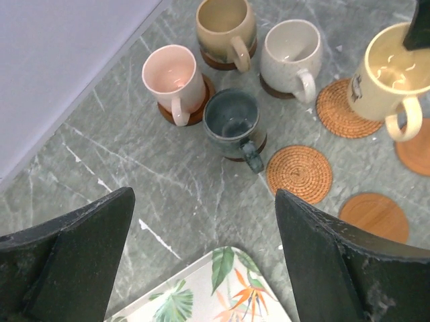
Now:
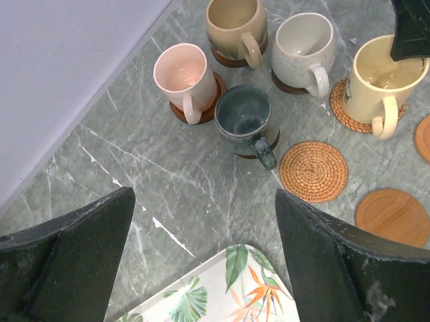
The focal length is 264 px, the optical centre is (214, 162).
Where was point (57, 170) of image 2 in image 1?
[40, 170]
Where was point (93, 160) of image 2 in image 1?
[77, 160]
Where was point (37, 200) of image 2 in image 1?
[17, 200]
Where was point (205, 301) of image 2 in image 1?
[190, 303]
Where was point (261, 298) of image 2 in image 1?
[246, 300]
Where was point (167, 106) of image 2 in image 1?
[155, 107]
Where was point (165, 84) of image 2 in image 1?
[154, 85]
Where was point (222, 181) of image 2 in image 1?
[209, 183]
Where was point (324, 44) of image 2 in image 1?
[312, 51]
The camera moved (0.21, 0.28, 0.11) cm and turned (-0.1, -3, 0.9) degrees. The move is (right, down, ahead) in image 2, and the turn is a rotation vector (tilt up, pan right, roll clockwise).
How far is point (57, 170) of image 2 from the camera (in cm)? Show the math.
In image 1: (40, 170)
Lens distortion: small
Corrected for the turn = (40, 170) rotated by (0.1, 3, -0.9) degrees = (59, 172)
Parallax in x = 59 - 57 = 2 px, too small to triangulate
Depth by eye ≈ 53.7 cm
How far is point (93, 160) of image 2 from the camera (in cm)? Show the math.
In image 1: (77, 160)
Lens distortion: small
Corrected for the turn = (77, 160) rotated by (0.1, 3, -0.9) degrees = (94, 162)
Parallax in y = 162 - 160 = 2 px, too small to triangulate
Depth by eye ≈ 52.1 cm
